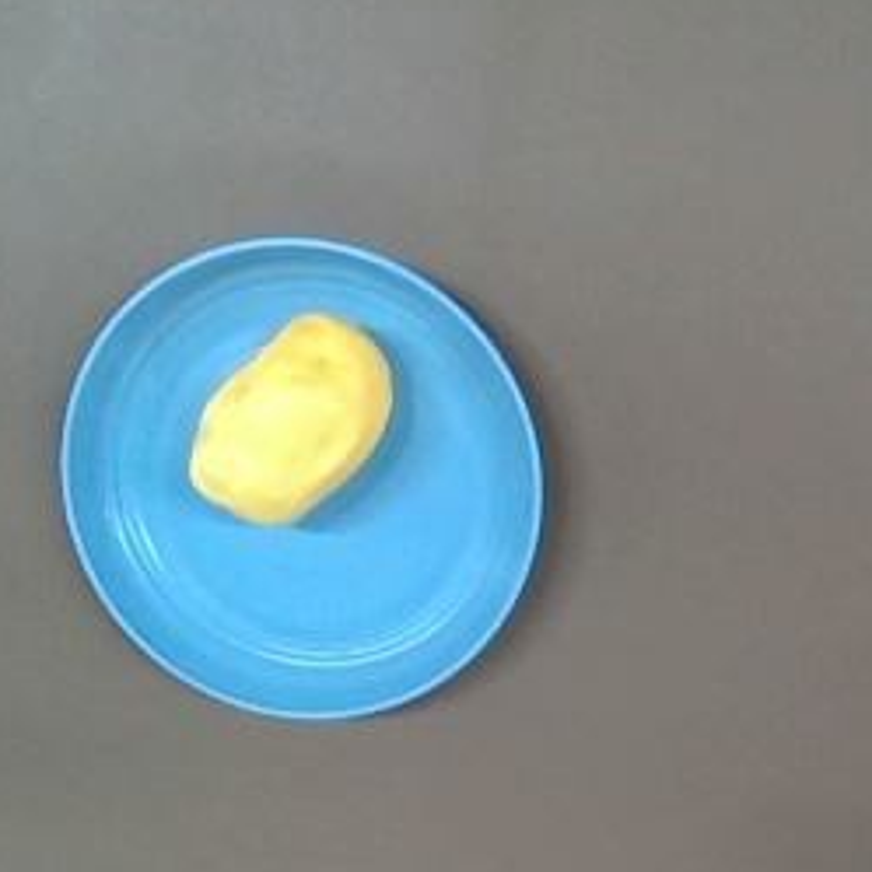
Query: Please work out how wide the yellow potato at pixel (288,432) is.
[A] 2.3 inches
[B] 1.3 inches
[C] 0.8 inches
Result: [A]
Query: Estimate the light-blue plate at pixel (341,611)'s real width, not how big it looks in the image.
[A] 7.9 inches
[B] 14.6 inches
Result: [A]
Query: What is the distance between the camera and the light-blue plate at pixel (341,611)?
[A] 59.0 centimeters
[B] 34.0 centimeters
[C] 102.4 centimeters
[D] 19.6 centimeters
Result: [A]
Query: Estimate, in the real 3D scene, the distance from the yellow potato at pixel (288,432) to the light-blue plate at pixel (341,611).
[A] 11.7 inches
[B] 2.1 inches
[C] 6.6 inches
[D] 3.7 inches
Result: [D]
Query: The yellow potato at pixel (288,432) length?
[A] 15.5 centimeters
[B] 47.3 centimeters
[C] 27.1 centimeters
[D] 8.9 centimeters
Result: [D]
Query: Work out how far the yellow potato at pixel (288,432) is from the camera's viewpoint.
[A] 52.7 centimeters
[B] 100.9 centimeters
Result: [A]
